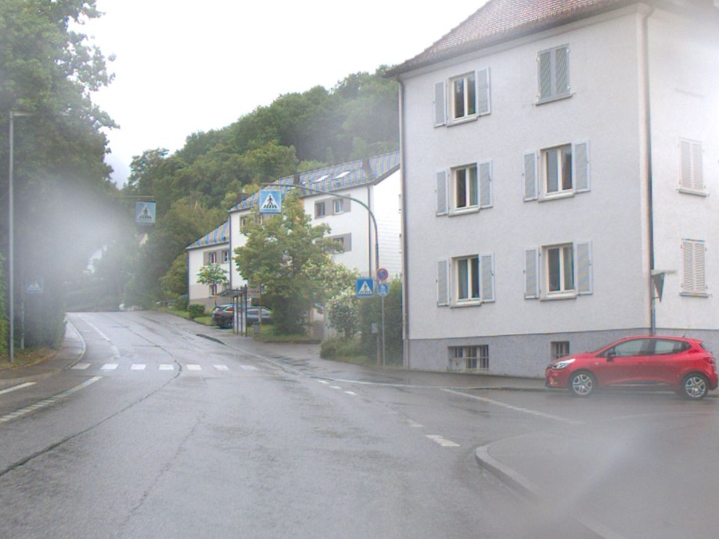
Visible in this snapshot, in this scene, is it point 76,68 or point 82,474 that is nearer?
point 82,474

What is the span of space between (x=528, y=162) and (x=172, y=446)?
72.9ft

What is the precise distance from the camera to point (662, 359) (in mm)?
27387

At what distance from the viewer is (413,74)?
127 ft

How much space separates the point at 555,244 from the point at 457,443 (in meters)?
19.7

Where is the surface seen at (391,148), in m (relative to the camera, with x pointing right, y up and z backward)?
(1.04, 3.79, -38.80)

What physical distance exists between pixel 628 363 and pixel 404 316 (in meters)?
12.3

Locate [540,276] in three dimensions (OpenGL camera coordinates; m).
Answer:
(5.30, -0.21, -34.25)

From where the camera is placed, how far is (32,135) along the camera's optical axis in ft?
131

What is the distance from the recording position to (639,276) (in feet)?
104

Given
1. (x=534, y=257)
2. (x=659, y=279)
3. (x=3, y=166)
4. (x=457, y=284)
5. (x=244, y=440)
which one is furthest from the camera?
(x=3, y=166)

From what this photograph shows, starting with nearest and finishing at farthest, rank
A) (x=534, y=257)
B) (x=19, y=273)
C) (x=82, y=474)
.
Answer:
(x=82, y=474), (x=534, y=257), (x=19, y=273)

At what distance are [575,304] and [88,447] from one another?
21.3 m

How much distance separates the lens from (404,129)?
39.0 metres

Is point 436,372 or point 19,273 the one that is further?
point 19,273

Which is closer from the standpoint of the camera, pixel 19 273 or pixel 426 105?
pixel 426 105

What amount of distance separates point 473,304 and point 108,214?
1494 cm

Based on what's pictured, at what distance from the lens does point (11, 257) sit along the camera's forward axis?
4204 centimetres

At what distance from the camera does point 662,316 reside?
3194 cm

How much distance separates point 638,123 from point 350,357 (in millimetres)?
16308

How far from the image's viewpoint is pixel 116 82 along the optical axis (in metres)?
41.2

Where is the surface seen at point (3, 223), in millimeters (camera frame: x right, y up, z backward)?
(-12211, 1490, -40207)

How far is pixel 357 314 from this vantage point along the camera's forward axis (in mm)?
46939
